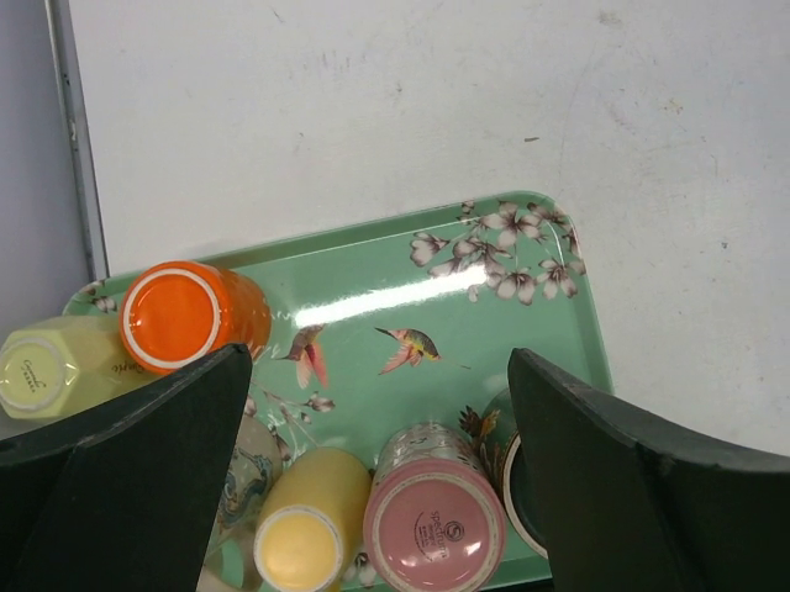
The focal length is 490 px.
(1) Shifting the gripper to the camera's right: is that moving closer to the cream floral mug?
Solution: no
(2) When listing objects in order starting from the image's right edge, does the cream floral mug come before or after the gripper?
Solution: after
